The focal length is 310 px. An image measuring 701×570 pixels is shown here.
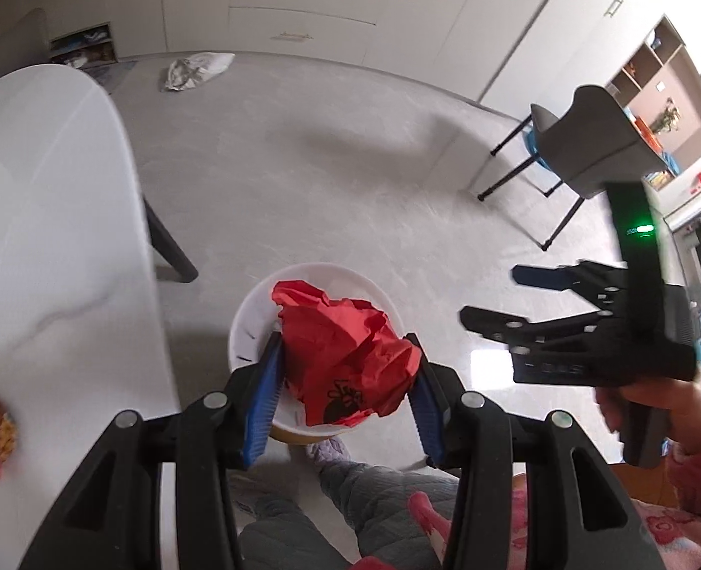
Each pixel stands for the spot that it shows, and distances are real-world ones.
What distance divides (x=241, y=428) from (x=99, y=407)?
0.569 feet

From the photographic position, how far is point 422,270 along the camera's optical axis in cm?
111.9

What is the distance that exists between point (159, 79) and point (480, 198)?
70.24 inches

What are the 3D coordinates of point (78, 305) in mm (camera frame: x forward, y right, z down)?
(165, -205, 19)

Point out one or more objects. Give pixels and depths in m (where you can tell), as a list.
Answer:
- white trash bin (248,315): 0.433 m
- crumpled bag (198,69): 1.108 m
- grey chair (589,144): 0.789 m
- white table (48,194)
- crumpled red paper (343,350): 0.104 m

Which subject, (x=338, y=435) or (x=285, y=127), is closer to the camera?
(x=338, y=435)

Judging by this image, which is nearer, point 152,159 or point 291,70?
point 152,159

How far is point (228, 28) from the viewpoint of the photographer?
3.684ft

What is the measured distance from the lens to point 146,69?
44.97 inches

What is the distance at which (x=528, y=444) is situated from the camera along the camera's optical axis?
65 mm

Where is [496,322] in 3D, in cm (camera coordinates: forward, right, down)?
(18.5, 9.6, 2.5)

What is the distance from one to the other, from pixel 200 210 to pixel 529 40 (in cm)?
190.9

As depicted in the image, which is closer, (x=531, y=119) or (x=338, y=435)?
(x=338, y=435)

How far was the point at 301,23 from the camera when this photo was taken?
1154mm

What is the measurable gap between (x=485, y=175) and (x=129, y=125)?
5.841ft

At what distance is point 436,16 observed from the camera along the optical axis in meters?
1.086

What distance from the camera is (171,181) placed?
986mm

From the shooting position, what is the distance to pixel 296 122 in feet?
3.993
